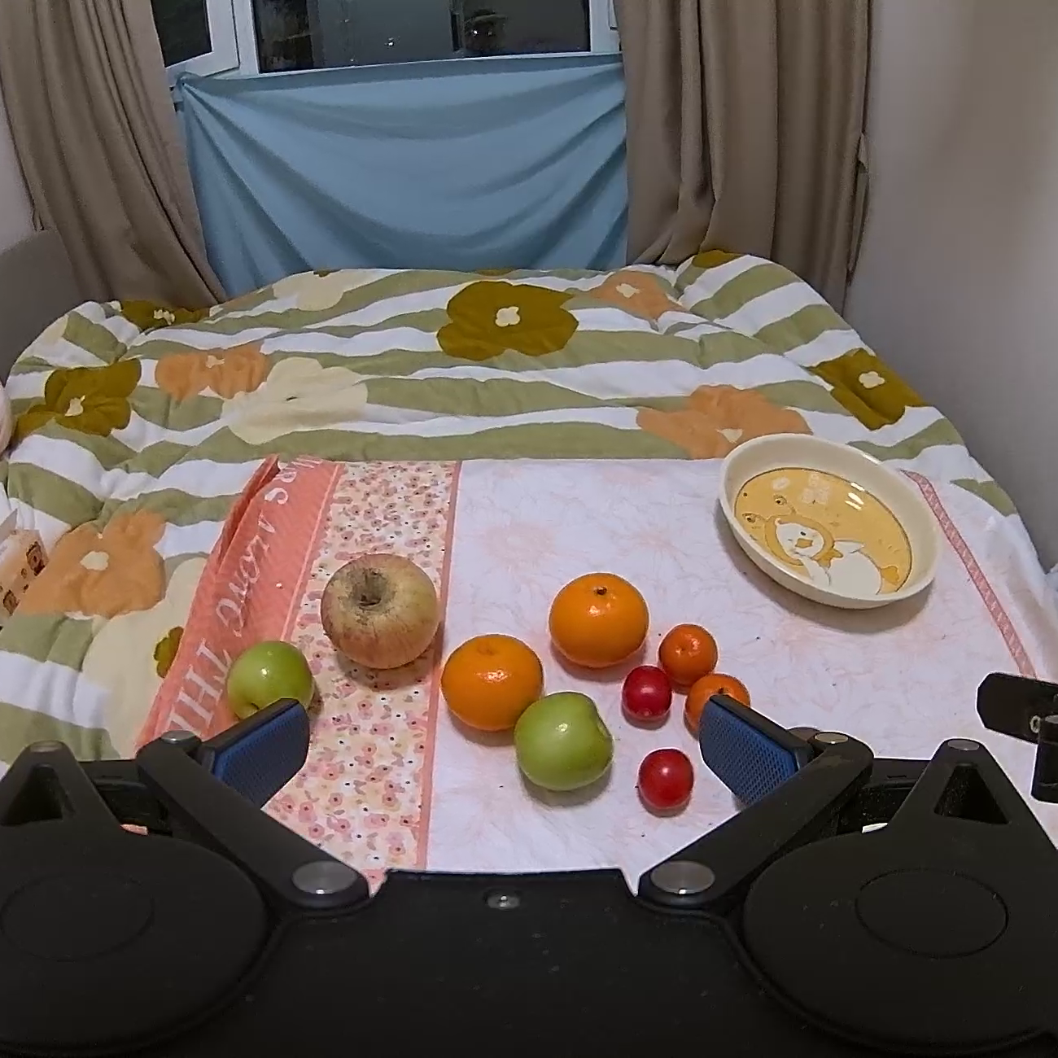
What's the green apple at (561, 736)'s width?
4.9 centimeters.

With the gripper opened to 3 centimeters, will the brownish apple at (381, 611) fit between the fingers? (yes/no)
No.

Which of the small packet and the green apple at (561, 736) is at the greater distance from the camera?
The small packet.

